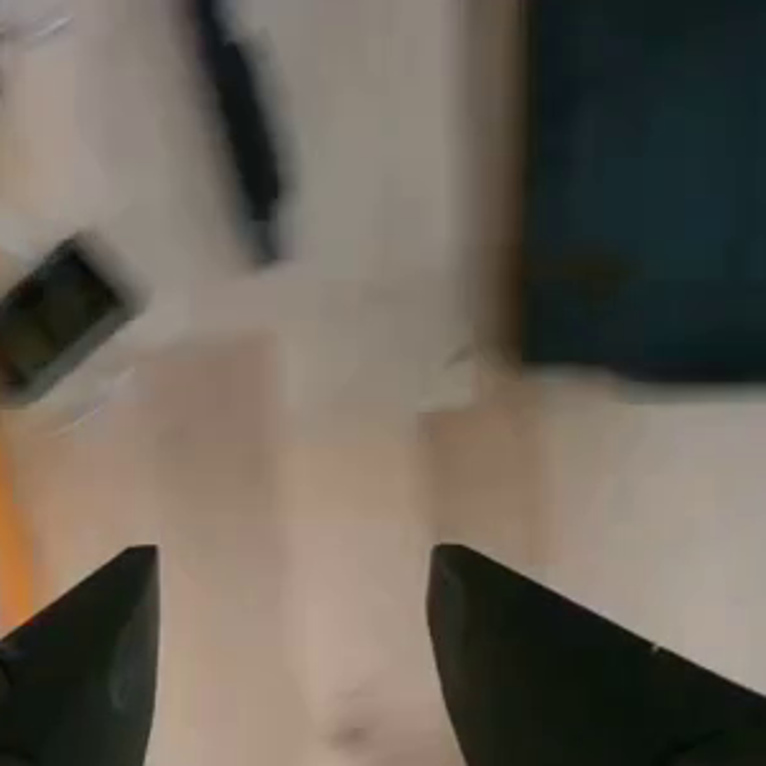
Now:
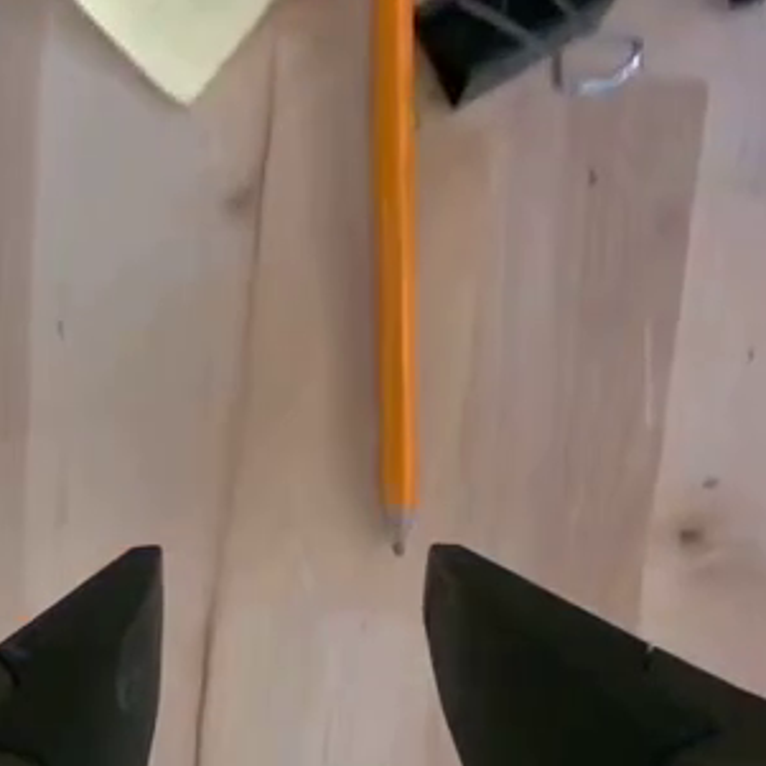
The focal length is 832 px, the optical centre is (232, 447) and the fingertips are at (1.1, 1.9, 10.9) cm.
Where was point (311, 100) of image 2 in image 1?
out of view
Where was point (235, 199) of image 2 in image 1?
out of view
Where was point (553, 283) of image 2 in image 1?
[163, 534]
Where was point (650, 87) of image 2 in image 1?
[211, 345]
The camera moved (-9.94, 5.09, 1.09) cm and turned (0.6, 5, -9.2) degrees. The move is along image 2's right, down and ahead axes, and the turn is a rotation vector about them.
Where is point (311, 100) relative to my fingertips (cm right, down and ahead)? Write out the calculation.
Match in image 1: out of view, so can't triangulate
Depth by eye ≈ 16.1 cm
Right of the camera = (x - centre x) × depth / focal length = (311 - 232) × 16.1 / 832 = 1.5 cm
Down from the camera = (y - centre y) × depth / focal length = (100 - 447) × 16.1 / 832 = -6.7 cm
From the fingertips = (right, down, depth) - fingertips = (1.5, -6.7, 16.1) - (1.1, 1.9, 10.9) = (0.4, -8.6, 5.2) cm
Would the fingertips close on that exact spot? no
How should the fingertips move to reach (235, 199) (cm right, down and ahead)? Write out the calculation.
Match in image 1: out of view, so can't triangulate
Depth by eye ≈ 16.3 cm
Right of the camera = (x - centre x) × depth / focal length = (235 - 232) × 16.3 / 832 = 0.1 cm
Down from the camera = (y - centre y) × depth / focal length = (199 - 447) × 16.3 / 832 = -4.9 cm
From the fingertips = (right, down, depth) - fingertips = (0.1, -4.9, 16.3) - (1.1, 1.9, 10.9) = (-1.0, -6.8, 5.4) cm
Would the fingertips close on that exact spot? no
